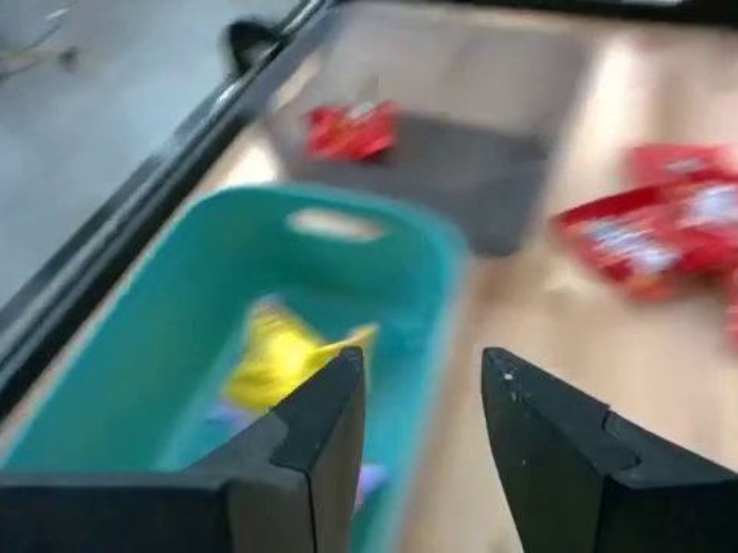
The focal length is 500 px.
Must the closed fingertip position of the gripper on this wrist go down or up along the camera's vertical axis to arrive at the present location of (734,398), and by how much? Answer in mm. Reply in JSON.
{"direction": "down", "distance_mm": 41}

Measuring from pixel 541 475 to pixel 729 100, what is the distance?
1.392 feet

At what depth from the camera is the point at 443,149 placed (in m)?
0.38

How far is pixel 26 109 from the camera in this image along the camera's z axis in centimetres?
213.4

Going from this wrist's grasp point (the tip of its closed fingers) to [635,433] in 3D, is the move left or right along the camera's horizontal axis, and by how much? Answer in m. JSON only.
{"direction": "right", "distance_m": 0.024}

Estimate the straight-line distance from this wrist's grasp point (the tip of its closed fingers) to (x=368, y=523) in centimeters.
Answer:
14.4

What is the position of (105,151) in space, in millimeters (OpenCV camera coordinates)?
(-990, -471, 1885)

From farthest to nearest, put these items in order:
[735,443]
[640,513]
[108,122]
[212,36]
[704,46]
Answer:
[212,36] > [108,122] > [704,46] > [735,443] > [640,513]

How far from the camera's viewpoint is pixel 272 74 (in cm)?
33.2

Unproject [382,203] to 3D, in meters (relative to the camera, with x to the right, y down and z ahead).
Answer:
(0.006, -0.036, 0.243)

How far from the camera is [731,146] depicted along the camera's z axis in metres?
0.34

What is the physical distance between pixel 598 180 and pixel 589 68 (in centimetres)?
13.8

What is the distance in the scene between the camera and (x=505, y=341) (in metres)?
0.28

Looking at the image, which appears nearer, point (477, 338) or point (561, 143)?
point (477, 338)

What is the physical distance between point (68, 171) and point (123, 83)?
0.55 metres

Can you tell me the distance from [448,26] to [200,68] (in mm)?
1994

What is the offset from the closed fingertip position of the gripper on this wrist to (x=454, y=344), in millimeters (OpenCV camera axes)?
(35, 18, 170)

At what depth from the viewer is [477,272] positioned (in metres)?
0.31

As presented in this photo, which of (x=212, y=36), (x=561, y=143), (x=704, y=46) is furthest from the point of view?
(x=212, y=36)

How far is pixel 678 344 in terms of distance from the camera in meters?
0.26

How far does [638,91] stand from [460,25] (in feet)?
0.55

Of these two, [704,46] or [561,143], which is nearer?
[561,143]

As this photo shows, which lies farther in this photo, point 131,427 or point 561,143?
point 561,143

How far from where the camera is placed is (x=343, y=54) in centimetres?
39.9

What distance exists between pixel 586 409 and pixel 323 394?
0.04 metres

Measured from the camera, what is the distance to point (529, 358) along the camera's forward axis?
10.56 inches

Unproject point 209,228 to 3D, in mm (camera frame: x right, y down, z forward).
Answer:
(-83, -25, 262)
